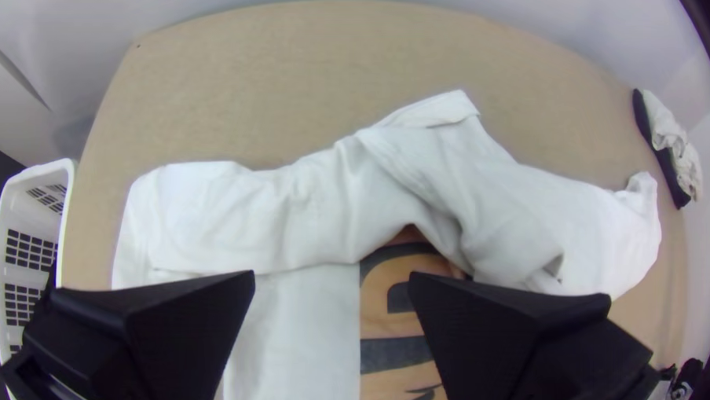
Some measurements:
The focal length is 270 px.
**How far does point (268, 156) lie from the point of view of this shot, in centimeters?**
22

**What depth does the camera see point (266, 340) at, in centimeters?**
17

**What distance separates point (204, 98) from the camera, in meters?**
0.24

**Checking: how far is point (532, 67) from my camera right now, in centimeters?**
30

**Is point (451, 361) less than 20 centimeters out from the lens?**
Yes.

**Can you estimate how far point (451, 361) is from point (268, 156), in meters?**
0.20

